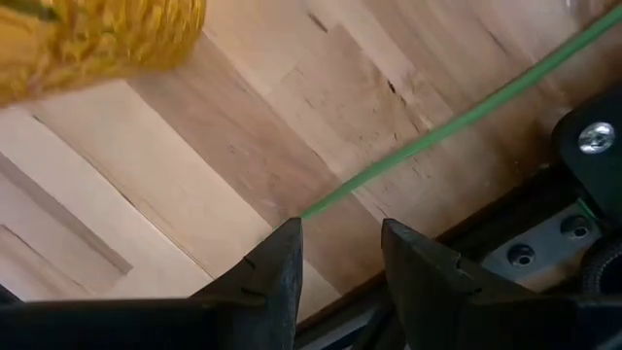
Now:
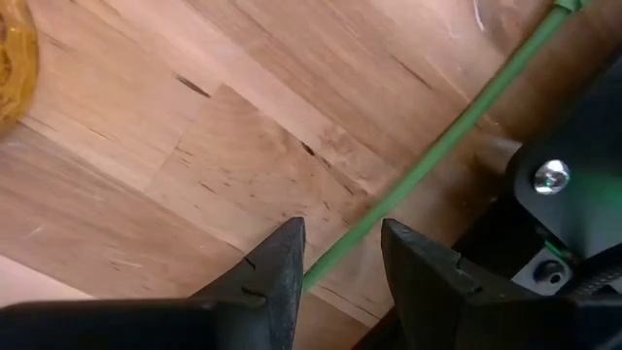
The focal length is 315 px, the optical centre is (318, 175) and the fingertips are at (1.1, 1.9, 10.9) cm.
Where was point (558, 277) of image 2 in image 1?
[584, 231]
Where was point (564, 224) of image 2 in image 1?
[601, 183]
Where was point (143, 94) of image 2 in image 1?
[281, 22]
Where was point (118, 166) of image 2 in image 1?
[252, 75]
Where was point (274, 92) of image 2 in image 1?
[376, 37]
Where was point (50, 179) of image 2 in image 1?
[208, 75]
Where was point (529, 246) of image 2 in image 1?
[563, 200]
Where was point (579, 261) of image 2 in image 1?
[610, 223]
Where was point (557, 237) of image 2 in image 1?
[591, 195]
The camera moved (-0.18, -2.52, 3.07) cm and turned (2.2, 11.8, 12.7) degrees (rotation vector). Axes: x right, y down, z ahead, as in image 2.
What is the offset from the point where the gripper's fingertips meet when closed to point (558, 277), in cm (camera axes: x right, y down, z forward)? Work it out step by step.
Match in image 1: (584, 231)
Lens distortion: small
Corrected for the turn = (584, 231) rotated by (-2.2, -11.8, -12.7) degrees = (495, 189)
Parallax in y = 189 - 277 = -88 px
Pixels from centre = 189 - 175 = 14 px
Depth = (focal length × move down - pixels from centre × move ahead) / parallax = (315 × (-2.52) - 14 × 3.07) / (-88) = (-793.8 - 42.98) / (-88) = -836.78 / (-88) = 9.5 cm
Right of the camera = (x - centre x) × depth / focal length = (558 - 318) × 9.5 / 315 = 7.2 cm
Down from the camera = (y - centre y) × depth / focal length = (277 - 175) × 9.5 / 315 = 3.1 cm
Offset = (right, down, depth) - fingertips = (7.2, 3.1, 9.5) - (1.1, 1.9, 10.9) = (6.1, 1.2, -1.4) cm
Between the fingers? no
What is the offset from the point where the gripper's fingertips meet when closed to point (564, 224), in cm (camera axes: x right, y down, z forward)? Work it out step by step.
Match in image 1: (601, 183)
Lens distortion: small
Corrected for the turn = (601, 183) rotated by (-2.2, -11.8, -12.7) degrees = (498, 146)
Parallax in y = 146 - 224 = -78 px
Pixels from centre = 146 - 175 = -29 px
Depth = (focal length × move down - pixels from centre × move ahead) / parallax = (315 × (-2.52) - (-29) × 3.07) / (-78) = (-793.8 - (-89.03)) / (-78) = -704.77 / (-78) = 9.0 cm
Right of the camera = (x - centre x) × depth / focal length = (564 - 318) × 9.0 / 315 = 7.0 cm
Down from the camera = (y - centre y) × depth / focal length = (224 - 175) × 9.0 / 315 = 1.4 cm
Offset = (right, down, depth) - fingertips = (7.0, 1.4, 9.0) - (1.1, 1.9, 10.9) = (5.9, -0.5, -1.9) cm
Between the fingers? no
